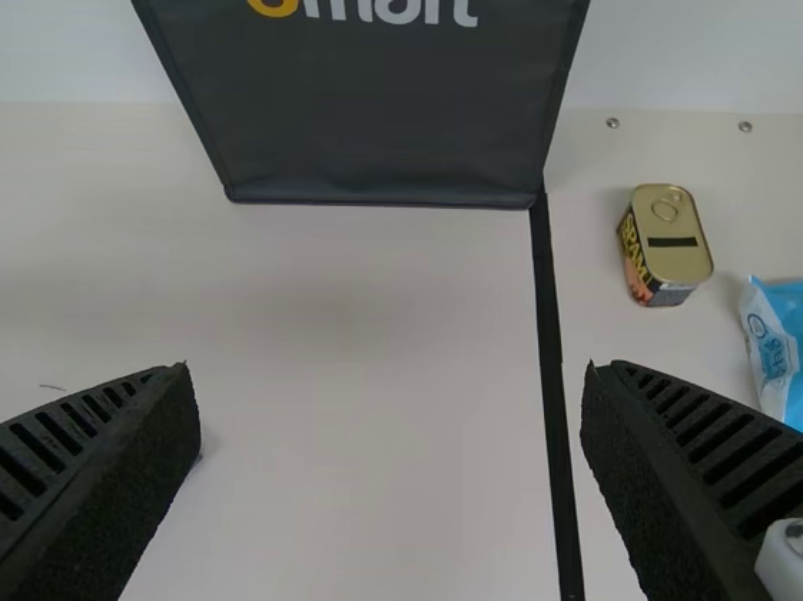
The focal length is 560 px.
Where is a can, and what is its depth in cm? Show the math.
Position in the image: (660, 232)
Edges: (652, 184), (676, 303)
Size in pixels = √((676 - 652)² + (303 - 184)²) = 121 px
True size ≈ 10.8 cm
Distance = focal length × true size / size in pixels = 560 × 10.8 / 121 = 50.0 cm
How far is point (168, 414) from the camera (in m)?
0.101
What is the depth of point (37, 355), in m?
0.471
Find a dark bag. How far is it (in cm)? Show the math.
Position in the image: (319, 100)
Edges: (183, 103), (558, 103)
Size in pixels = 558 - 183 = 375 px
True size ≈ 29.5 cm
Distance = focal length × true size / size in pixels = 560 × 29.5 / 375 = 44.1 cm
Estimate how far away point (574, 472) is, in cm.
43.5
